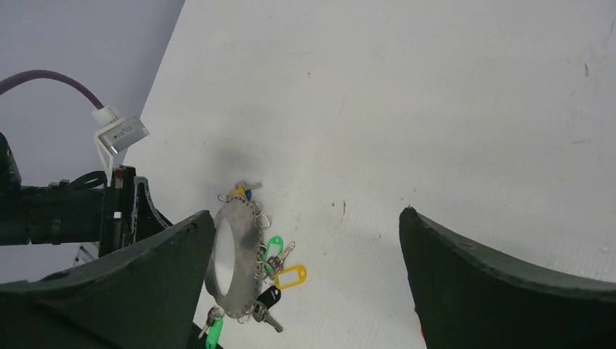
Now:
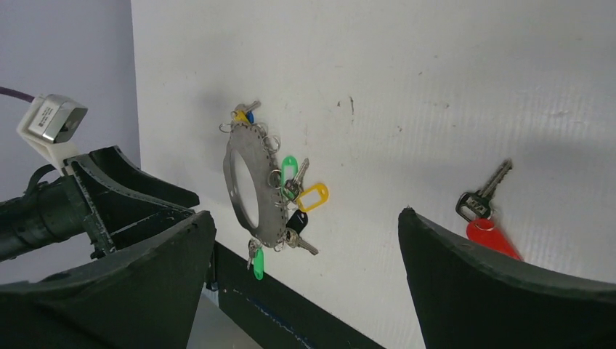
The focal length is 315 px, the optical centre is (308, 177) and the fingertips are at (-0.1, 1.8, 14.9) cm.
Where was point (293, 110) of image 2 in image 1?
[291, 199]
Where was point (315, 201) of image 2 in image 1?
[292, 280]
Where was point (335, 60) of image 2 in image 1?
[337, 171]
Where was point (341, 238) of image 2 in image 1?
[309, 320]
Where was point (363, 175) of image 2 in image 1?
[342, 267]
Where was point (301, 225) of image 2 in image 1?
[273, 301]
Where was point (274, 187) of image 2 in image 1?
[255, 260]
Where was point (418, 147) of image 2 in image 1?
[392, 253]
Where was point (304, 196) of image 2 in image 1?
[283, 274]
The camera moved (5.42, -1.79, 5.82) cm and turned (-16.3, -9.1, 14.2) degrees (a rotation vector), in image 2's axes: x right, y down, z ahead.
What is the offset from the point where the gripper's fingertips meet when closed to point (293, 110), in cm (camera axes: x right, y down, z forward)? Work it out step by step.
Match in image 1: (291, 199)
Lens distortion: small
With the camera's turn undone = (291, 199) rotated by (16.3, 9.1, -14.2) degrees = (336, 106)
Parallax in x = 336 - 293 = 43 px
Pixels from centre = 336 - 308 = 28 px
Depth = (focal length * move right - pixels from centre * move ahead) / parallax = (315 * 5.42 - 28 * 5.82) / 43 = (1707.3 - 162.96) / 43 = 1544.34 / 43 = 35.9 cm
Right of the camera = (x - centre x) * depth / focal length = (293 - 308) * 35.9 / 315 = -1.7 cm
Down from the camera = (y - centre y) * depth / focal length = (110 - 177) * 35.9 / 315 = -7.6 cm
Offset = (right, down, depth) - fingertips = (-1.7, -7.6, 35.9) - (-0.1, 1.8, 14.9) = (-1.6, -9.4, 21.0) cm
Would the fingertips close on that exact spot? no
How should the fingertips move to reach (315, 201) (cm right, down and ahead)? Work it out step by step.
Match in image 1: (292, 280)
Lens distortion: small
With the camera's turn undone = (292, 280) rotated by (16.3, 9.1, -14.2) degrees = (356, 183)
Parallax in x = 356 - 315 = 41 px
Pixels from centre = 356 - 308 = 48 px
Depth = (focal length * move right - pixels from centre * move ahead) / parallax = (315 * 5.42 - 48 * 5.82) / 41 = (1707.3 - 279.36) / 41 = 1427.94 / 41 = 34.8 cm
Right of the camera = (x - centre x) * depth / focal length = (315 - 308) * 34.8 / 315 = 0.8 cm
Down from the camera = (y - centre y) * depth / focal length = (201 - 177) * 34.8 / 315 = 2.7 cm
Offset = (right, down, depth) - fingertips = (0.8, 2.7, 34.8) - (-0.1, 1.8, 14.9) = (0.9, 0.9, 19.9) cm
Would the fingertips close on that exact spot? no
